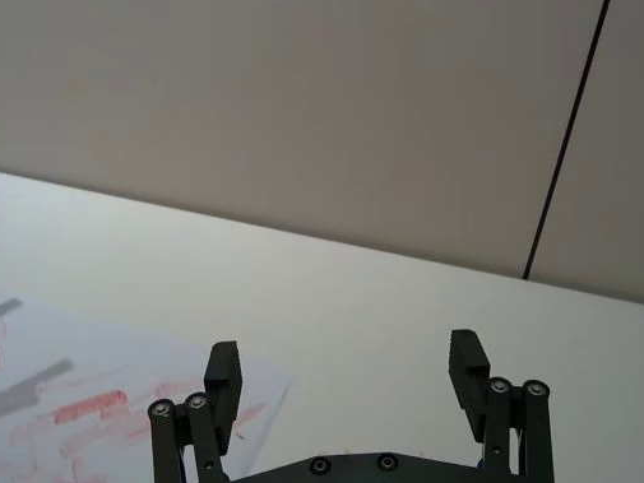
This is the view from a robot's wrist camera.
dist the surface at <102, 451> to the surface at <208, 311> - 130 mm
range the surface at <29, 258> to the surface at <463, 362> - 426 mm
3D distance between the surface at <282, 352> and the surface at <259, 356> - 17 mm
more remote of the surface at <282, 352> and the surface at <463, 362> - the surface at <282, 352>
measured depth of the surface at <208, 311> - 408 mm
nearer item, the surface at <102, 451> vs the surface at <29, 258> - the surface at <102, 451>
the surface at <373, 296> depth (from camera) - 424 mm
